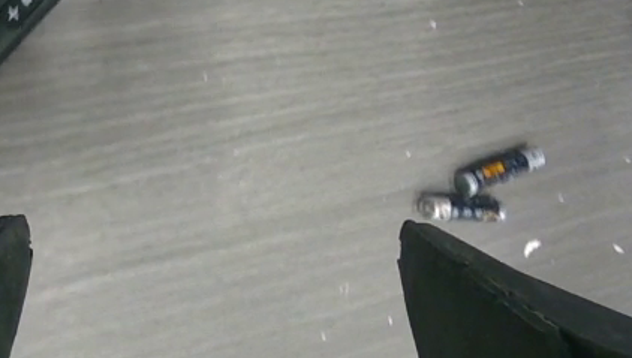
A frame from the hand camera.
1. How much distance separates the camera from the surface at x=310, y=134?
approximately 24.8cm
2. Range to the surface at x=415, y=241?
approximately 14.2cm
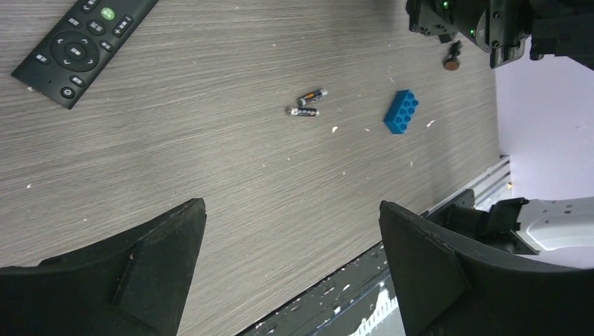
3. How much distance separates the camera from the surface at x=337, y=262?
approximately 42.4cm
4. Range to the surface at x=29, y=148?
approximately 22.6cm
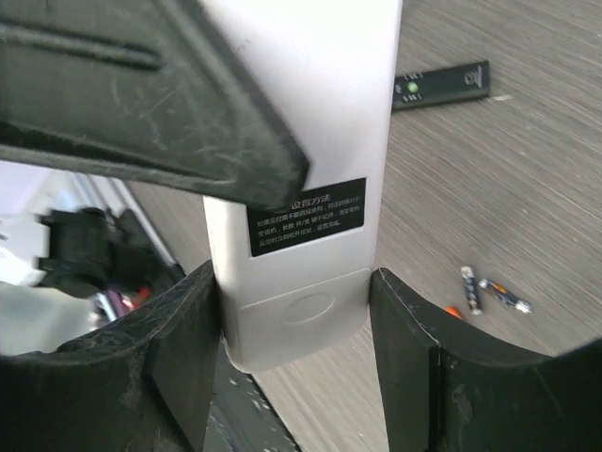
5. How much distance separates the camera from the surface at x=47, y=310?
approximately 62.3cm
6. Range to the surface at x=68, y=399?
approximately 5.2cm
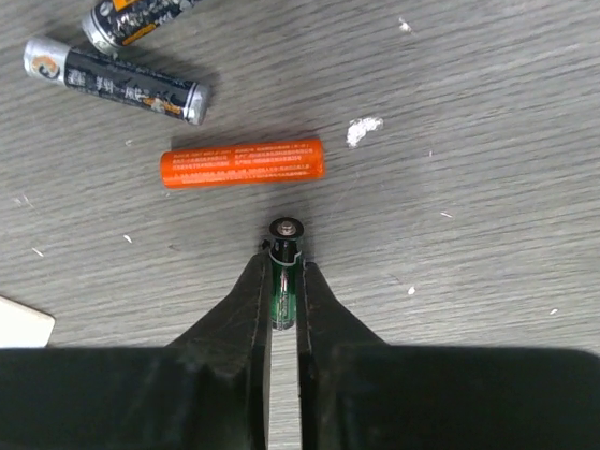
7. How much distance separates the camera from the surface at x=281, y=220?
approximately 14.0cm
8. Range to the surface at x=472, y=395?
approximately 3.3cm
